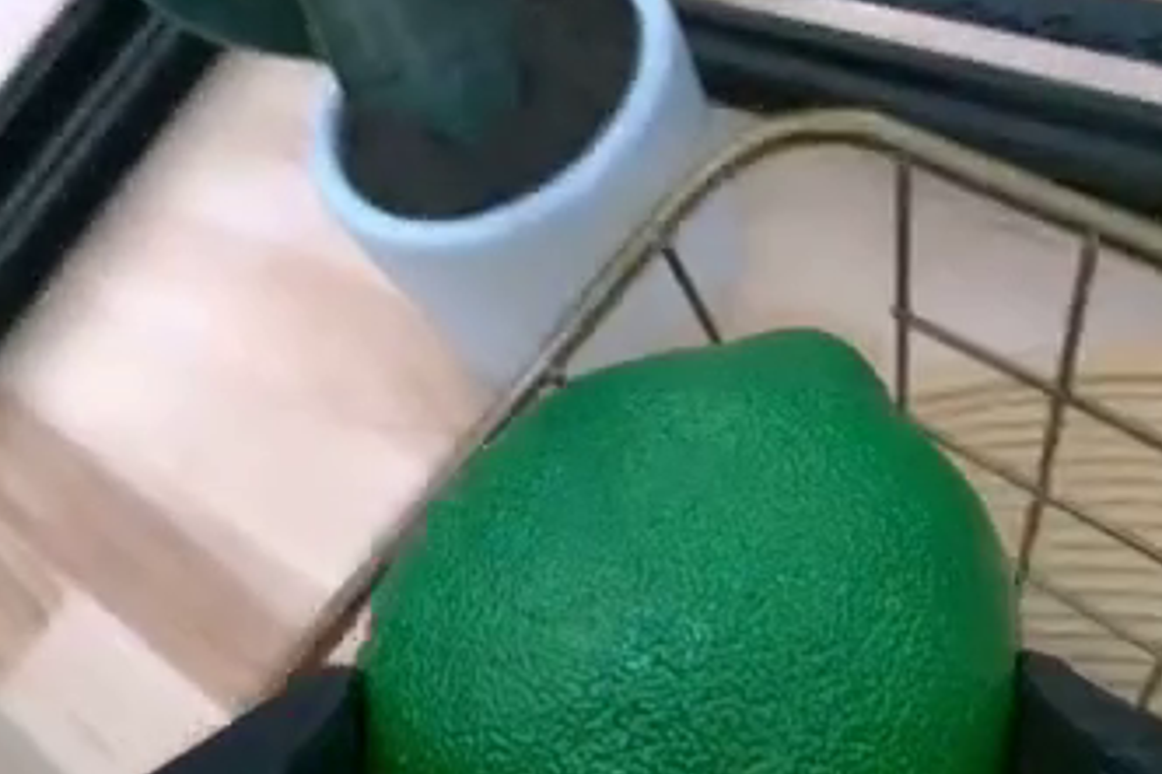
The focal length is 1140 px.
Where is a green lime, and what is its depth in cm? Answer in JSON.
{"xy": [684, 691], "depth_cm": 8.7}
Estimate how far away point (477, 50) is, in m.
0.23
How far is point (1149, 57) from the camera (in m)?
0.28
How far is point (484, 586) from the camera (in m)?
0.10
